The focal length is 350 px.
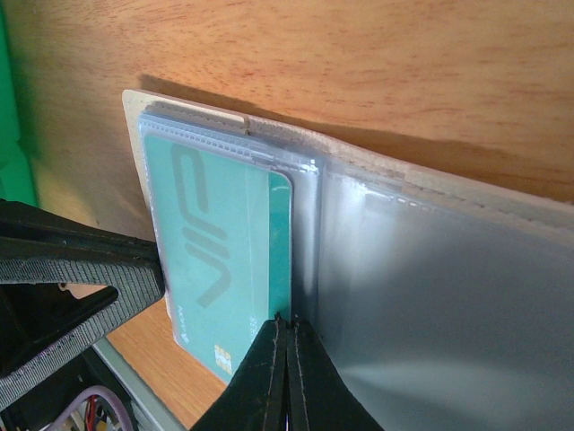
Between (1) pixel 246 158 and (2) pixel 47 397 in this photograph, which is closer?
(1) pixel 246 158

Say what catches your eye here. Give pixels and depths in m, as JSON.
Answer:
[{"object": "teal credit card", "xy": [216, 252], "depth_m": 0.100}]

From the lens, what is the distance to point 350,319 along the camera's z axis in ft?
0.28

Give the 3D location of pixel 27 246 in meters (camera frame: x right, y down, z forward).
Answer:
(-0.087, 0.011, 0.118)

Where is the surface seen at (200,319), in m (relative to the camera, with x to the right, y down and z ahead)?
(-0.029, 0.036, 0.121)

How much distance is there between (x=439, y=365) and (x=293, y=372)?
3.1 cm

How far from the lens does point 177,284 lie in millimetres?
123

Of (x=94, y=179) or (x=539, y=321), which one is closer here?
(x=539, y=321)

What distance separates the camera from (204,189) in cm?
9.3

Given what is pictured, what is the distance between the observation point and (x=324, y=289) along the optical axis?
86mm

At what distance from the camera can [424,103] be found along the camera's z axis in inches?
2.31

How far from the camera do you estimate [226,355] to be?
11.8 centimetres

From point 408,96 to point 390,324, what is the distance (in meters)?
0.05

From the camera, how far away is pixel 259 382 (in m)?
0.06

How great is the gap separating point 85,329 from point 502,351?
12.9 cm

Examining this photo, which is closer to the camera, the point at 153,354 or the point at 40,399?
the point at 153,354

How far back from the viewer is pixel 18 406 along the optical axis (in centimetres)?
30.9

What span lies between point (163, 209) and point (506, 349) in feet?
0.31
